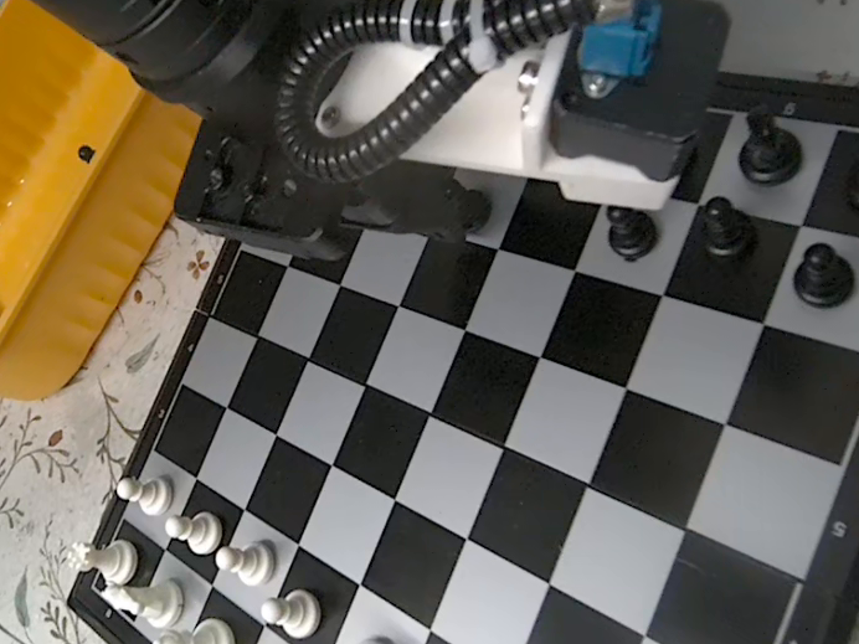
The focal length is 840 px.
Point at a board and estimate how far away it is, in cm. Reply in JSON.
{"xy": [567, 462], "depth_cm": 27.8}
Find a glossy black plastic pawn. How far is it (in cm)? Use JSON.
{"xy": [633, 235], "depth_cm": 27.9}
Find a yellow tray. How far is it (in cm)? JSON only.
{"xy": [30, 297], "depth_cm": 40.2}
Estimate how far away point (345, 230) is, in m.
0.229
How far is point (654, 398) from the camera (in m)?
0.269
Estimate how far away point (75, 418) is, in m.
0.447
